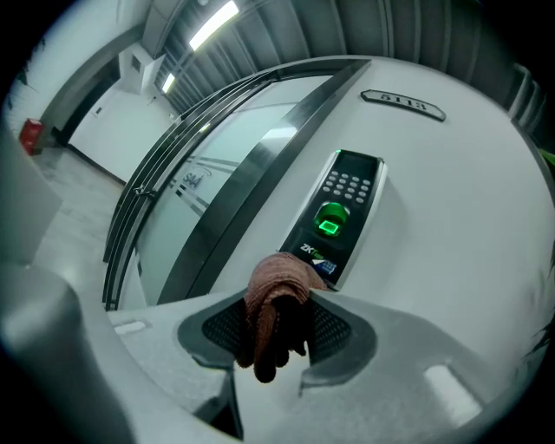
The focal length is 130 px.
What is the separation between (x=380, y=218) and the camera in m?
0.148

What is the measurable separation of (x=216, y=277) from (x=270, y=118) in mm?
614

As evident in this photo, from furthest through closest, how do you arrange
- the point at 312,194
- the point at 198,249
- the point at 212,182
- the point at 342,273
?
the point at 212,182, the point at 198,249, the point at 312,194, the point at 342,273

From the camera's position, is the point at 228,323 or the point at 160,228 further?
the point at 160,228

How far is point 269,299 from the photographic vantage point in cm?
8.0

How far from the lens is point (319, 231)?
0.137 metres

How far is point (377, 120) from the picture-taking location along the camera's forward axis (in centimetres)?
21.4

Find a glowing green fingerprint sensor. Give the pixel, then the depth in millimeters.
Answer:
(332,219), 137 millimeters

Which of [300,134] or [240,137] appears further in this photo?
[240,137]

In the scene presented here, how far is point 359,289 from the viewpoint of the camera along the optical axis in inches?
4.99

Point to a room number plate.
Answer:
(402,102)

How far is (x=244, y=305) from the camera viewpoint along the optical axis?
0.293ft

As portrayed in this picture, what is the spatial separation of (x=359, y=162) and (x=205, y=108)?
201.5 cm

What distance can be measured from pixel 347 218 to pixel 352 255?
0.039 m

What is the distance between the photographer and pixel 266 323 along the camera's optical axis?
82 millimetres

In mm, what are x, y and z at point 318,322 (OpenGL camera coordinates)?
(29, -73, -80)

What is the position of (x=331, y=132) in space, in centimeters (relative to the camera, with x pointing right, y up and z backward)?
(11.7, 19.7, -24.4)

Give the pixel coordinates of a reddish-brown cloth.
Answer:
(276, 303)

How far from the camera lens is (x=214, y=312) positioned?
0.200ft

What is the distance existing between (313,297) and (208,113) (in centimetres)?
102.5
